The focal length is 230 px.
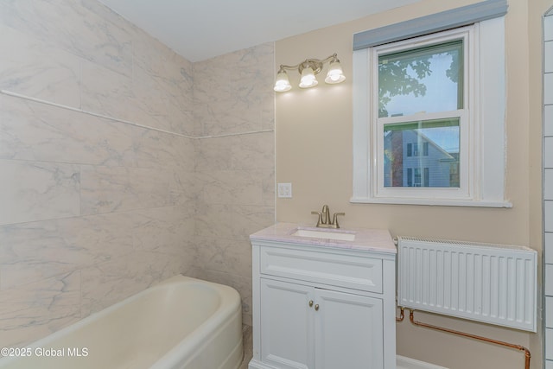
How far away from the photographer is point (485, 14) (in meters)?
1.26

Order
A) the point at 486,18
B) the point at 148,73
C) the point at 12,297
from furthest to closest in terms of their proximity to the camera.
the point at 148,73
the point at 486,18
the point at 12,297

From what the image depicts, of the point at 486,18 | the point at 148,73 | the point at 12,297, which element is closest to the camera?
the point at 12,297

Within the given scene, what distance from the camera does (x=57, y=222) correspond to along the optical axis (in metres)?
1.22

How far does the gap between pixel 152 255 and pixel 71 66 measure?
132 cm

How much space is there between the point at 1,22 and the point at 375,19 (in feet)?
6.67

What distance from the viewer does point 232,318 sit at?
146 cm

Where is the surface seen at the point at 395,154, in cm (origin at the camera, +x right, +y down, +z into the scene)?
(81, -21, 153)

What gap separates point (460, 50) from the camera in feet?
4.57

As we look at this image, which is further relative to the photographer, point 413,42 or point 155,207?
point 155,207

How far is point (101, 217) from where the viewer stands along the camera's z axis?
1.42 m

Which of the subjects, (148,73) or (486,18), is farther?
(148,73)

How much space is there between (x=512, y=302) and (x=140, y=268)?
2269 millimetres

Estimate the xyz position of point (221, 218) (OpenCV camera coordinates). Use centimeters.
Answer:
(-49, 30, 203)

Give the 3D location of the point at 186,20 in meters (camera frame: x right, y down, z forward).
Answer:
(-0.63, -1.15, 1.59)

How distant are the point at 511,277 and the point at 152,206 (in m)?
2.27

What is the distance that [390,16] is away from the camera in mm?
1491

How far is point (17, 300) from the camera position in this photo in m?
1.09

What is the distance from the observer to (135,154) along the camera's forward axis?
1.62 m

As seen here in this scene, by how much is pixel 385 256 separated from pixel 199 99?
6.48 feet

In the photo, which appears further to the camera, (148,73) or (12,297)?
(148,73)

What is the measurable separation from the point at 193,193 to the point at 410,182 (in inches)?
70.4

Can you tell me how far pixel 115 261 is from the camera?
4.90 feet
